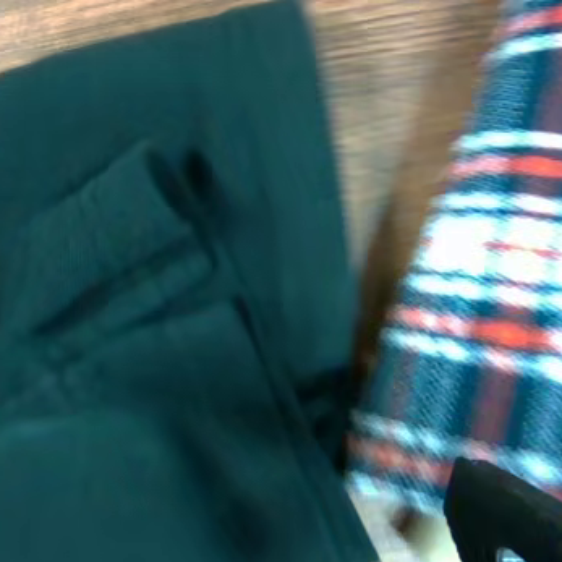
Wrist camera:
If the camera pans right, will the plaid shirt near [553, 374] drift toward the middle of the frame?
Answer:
yes
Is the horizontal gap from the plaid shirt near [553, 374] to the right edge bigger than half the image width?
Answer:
no
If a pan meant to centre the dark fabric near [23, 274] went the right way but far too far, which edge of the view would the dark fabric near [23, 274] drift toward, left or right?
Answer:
right
